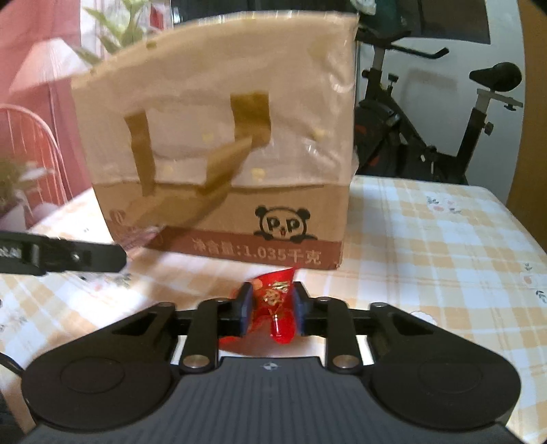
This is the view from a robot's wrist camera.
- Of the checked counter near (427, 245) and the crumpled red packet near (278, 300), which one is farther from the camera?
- the checked counter
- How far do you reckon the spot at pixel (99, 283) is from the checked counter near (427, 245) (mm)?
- about 370 mm
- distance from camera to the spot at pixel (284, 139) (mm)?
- about 175 mm
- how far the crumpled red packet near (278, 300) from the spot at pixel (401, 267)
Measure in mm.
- about 156 mm
